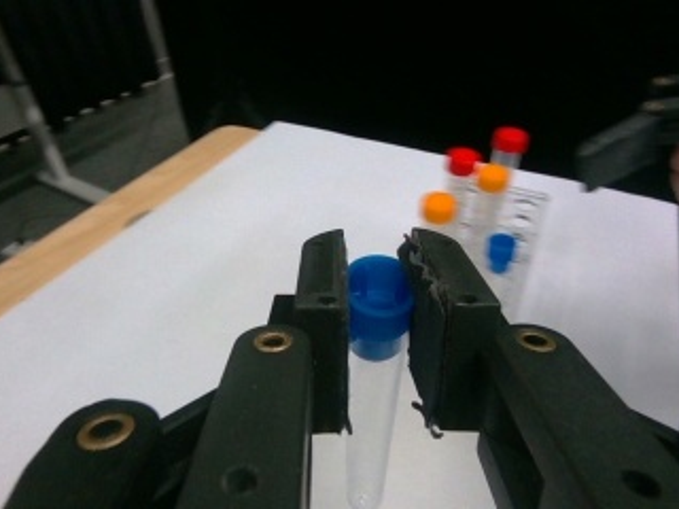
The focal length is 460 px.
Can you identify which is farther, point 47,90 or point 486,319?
point 47,90

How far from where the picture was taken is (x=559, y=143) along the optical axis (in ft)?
3.183

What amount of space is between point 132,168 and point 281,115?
0.811m

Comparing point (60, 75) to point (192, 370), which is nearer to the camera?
point (192, 370)

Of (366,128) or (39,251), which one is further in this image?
(366,128)

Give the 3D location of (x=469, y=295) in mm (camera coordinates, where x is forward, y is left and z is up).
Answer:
(76, -21, -7)

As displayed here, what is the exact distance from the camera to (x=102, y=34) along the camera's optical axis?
6.994 feet

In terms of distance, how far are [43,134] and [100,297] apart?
1500 millimetres

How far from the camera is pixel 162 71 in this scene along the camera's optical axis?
2531mm

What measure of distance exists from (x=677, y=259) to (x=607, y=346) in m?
0.141

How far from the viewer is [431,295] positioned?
0.268ft

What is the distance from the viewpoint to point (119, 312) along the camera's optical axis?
1.257 ft

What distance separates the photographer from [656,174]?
1.093 meters

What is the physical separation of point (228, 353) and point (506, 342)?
12.06 inches

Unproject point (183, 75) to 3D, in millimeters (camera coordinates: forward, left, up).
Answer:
(1421, 484, 557)

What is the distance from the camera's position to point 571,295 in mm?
386

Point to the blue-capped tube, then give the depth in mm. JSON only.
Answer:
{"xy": [376, 350], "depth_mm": 99}

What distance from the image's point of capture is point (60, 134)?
2.090m
